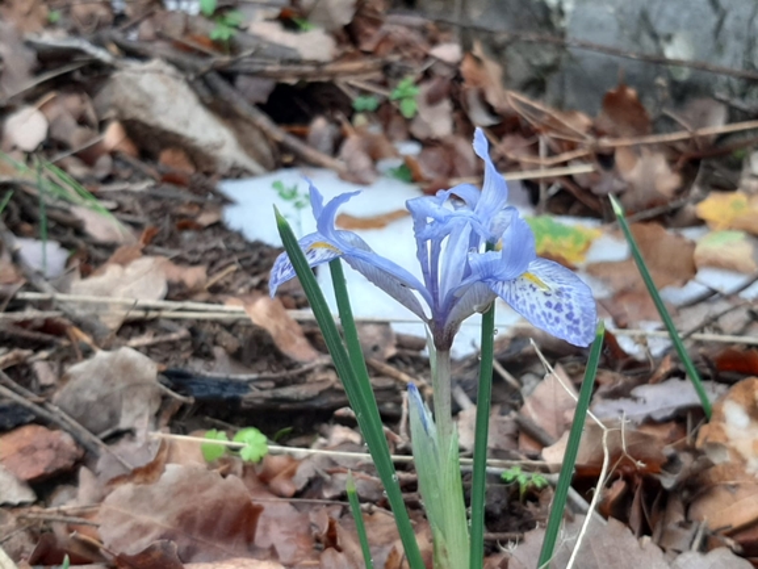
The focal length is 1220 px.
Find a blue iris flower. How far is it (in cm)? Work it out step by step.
Pixel: (459, 260)
Edge pixels: (304, 237), (590, 292)
Size in the image = sqrt((590 - 304)^2 + (292 - 237)^2) = 291 px
Real size: about 5.5 cm
Depth = focal length * real size / size in the image = 1220 * 5.5 / 291 = 23.1 cm
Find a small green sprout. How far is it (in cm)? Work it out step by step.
Pixel: (242, 436)
Edge pixels: (200, 447), (267, 444)
Size in the image = sqrt((267 - 200)^2 + (447 - 444)^2) = 67 px
Real size: about 1.8 cm
Depth = focal length * real size / size in the image = 1220 * 1.8 / 67 = 32.8 cm
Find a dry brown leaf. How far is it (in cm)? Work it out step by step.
Pixel: (183, 515)
Edge pixels: (99, 514), (259, 517)
Size in the image = sqrt((259 - 99)^2 + (517 - 514)^2) = 160 px
Real size: about 3.9 cm
Depth = focal length * real size / size in the image = 1220 * 3.9 / 160 = 29.7 cm
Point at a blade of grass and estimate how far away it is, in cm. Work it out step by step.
Pixel: (572, 451)
Edge pixels: (543, 567), (601, 322)
Size in the image = sqrt((601 - 543)^2 + (567 - 322)^2) = 252 px
Real size: about 4.7 cm
Depth = focal length * real size / size in the image = 1220 * 4.7 / 252 = 22.8 cm
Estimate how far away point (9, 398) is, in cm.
34.0
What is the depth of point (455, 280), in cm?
23.7
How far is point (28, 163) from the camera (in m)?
0.484
